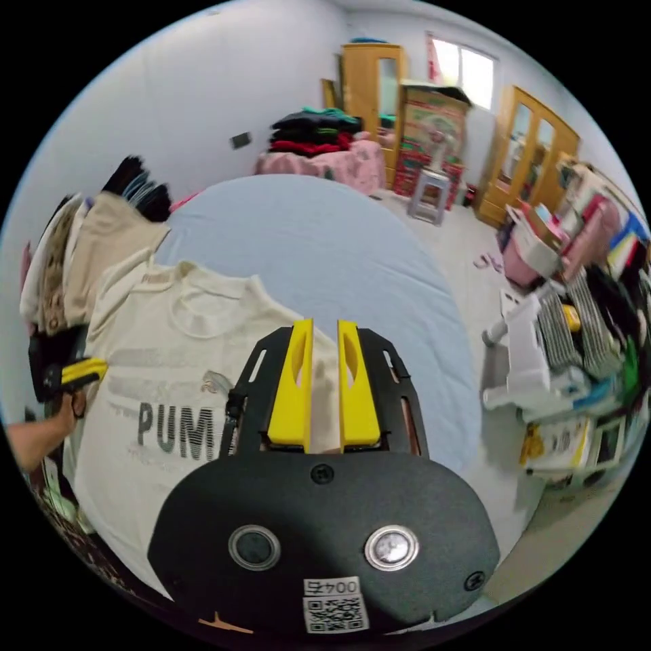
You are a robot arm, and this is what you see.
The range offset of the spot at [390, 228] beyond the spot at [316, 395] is 142 millimeters.
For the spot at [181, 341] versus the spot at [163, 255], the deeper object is the spot at [163, 255].
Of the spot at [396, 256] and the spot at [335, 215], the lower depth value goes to the spot at [396, 256].
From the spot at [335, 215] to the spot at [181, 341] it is 393 millimeters.
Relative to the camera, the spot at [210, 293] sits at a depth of 294 millimeters.
